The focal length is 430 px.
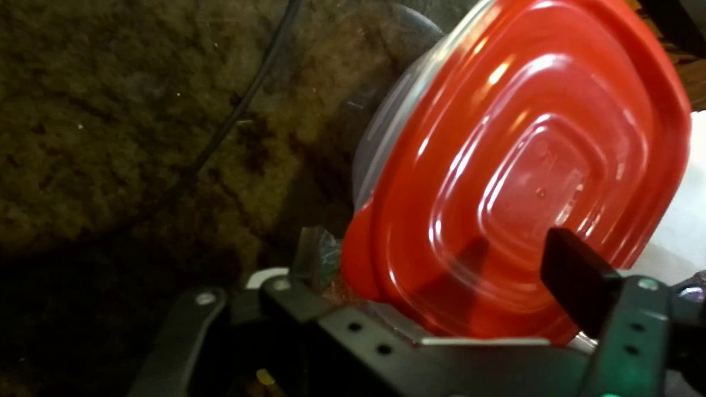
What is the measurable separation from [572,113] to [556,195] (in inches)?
1.44

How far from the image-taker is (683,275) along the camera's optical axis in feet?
1.370

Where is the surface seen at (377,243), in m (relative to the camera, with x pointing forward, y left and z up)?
(0.162, -0.009, -0.017)

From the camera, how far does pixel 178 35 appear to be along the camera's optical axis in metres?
0.195

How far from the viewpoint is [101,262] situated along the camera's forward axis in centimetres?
21.1

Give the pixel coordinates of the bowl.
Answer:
(384, 140)

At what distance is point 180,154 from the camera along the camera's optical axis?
210mm

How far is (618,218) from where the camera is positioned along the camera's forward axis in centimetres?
21.4

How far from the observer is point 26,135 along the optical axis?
0.184m

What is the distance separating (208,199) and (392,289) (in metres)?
0.110

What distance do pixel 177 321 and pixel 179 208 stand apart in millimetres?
129

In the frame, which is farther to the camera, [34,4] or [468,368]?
[34,4]

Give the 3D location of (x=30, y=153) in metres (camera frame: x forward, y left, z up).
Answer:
(0.186, 0.139, 0.020)

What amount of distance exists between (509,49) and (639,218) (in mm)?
120

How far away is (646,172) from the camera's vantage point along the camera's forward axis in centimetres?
21.2

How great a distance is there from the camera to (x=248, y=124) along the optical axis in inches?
8.60

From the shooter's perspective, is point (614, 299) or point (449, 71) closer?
point (614, 299)

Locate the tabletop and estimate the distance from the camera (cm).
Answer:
(109, 103), 19.2 cm

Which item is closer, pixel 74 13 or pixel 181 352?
pixel 181 352
